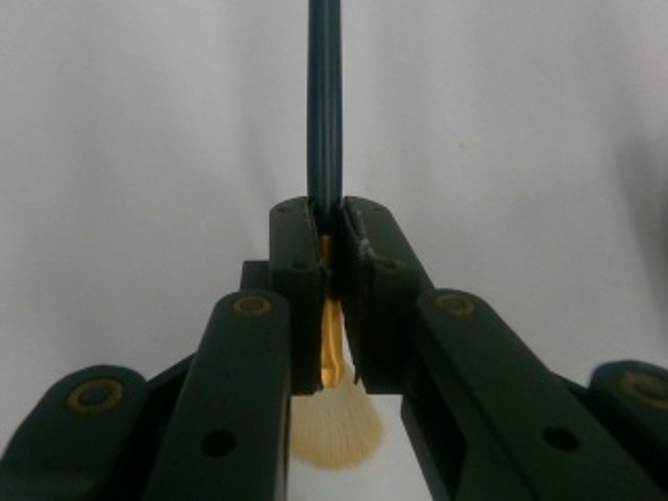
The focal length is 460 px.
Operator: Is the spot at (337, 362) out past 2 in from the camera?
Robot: yes
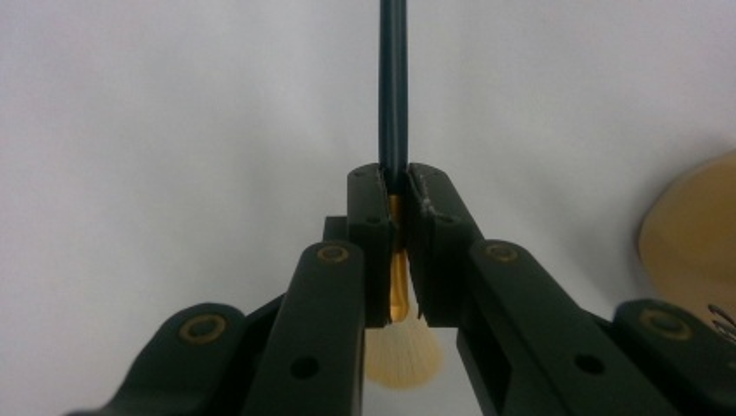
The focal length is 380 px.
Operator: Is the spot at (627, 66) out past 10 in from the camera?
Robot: no
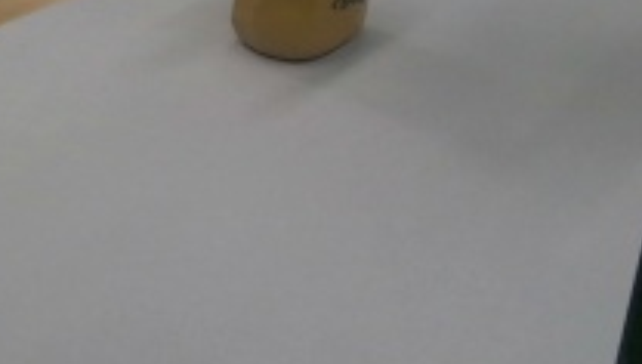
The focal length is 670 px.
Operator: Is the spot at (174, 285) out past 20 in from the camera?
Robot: no
